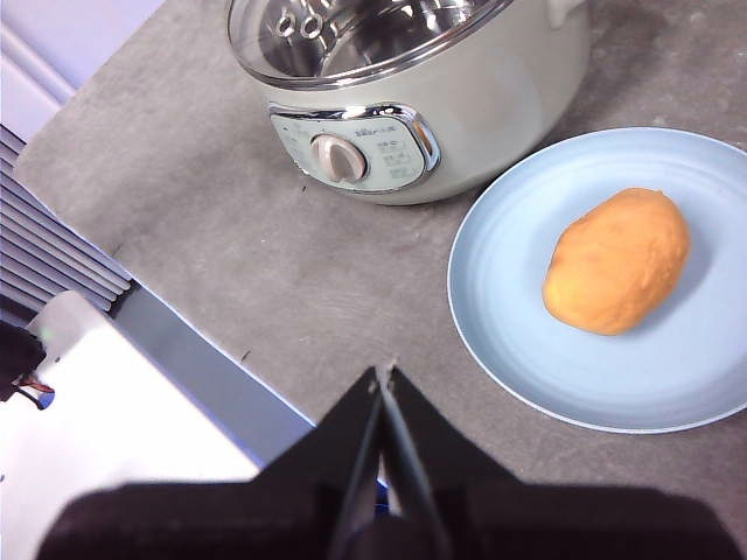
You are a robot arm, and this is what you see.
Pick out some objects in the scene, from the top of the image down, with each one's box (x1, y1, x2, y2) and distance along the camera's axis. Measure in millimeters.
white electric cooker: [228, 0, 589, 204], 311 mm
light blue plate: [448, 128, 747, 433], 286 mm

